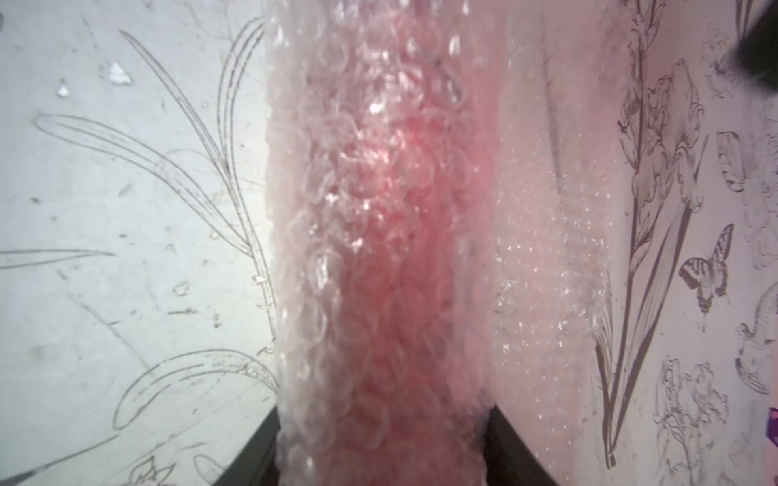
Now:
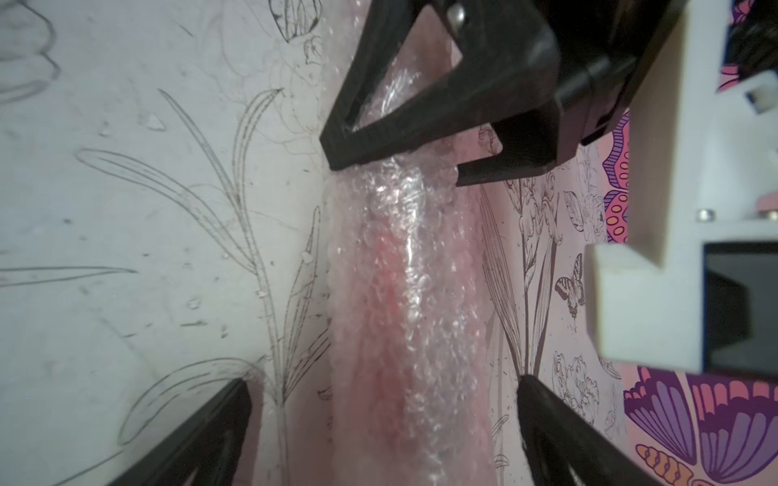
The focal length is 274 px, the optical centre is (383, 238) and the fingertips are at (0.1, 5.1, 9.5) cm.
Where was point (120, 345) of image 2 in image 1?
[105, 332]
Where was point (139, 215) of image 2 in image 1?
[112, 190]
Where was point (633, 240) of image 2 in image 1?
out of view
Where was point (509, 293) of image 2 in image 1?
[604, 278]
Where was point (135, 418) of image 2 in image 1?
[127, 405]
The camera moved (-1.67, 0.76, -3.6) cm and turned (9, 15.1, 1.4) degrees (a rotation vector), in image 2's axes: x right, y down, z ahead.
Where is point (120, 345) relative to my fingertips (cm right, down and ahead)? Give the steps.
Match in image 1: (105, 332)
Lens distortion: small
With the camera's turn undone = (105, 332) rotated by (-9, -15.1, -1.4) degrees = (-143, 453)
Parallax in x = -143 - 120 = -263 px
Pixels from centre = -143 - 383 = -526 px
Depth = (focal length · move right - pixels from centre · move ahead) / parallax = (274 · (-1.67) - (-526) · (-3.6)) / (-263) = (-457.58 - 1893.6) / (-263) = -2351.18 / (-263) = 8.9 cm
Right of the camera ≈ -8.6 cm
Down from the camera ≈ 3.3 cm
From the fingertips = (right, down, depth) - fingertips = (-8.6, 3.3, 8.9) - (0.1, 5.1, 9.5) = (-8.7, -1.8, -0.6) cm
Would the fingertips close on that exact spot? no
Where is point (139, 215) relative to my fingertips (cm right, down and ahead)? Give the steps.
Match in image 1: (112, 190)
Lens distortion: small
With the camera's turn undone = (112, 190) rotated by (-9, -15.1, -1.4) degrees = (-80, 234)
Parallax in x = -80 - 139 = -219 px
Pixels from centre = -80 - 383 = -463 px
Depth = (focal length · move right - pixels from centre · move ahead) / parallax = (274 · (-1.67) - (-463) · (-3.6)) / (-219) = (-457.58 - 1666.8) / (-219) = -2124.38 / (-219) = 9.7 cm
Right of the camera = (x - centre x) · depth / focal length = (139 - 383) · 9.7 / 274 = -8.6 cm
Down from the camera = (y - centre y) · depth / focal length = (215 - 238) · 9.7 / 274 = -0.8 cm
From the fingertips = (right, down, depth) - fingertips = (-8.6, -0.8, 9.7) - (0.1, 5.1, 9.5) = (-8.7, -5.9, 0.2) cm
Would the fingertips close on that exact spot? no
